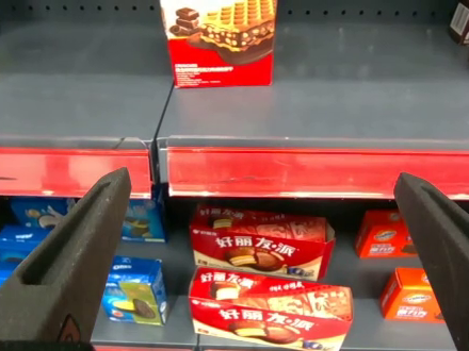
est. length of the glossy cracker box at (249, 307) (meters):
0.229
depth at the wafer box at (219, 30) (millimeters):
304
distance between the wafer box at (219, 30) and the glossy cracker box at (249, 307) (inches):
14.4
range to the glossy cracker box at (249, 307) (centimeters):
49.5
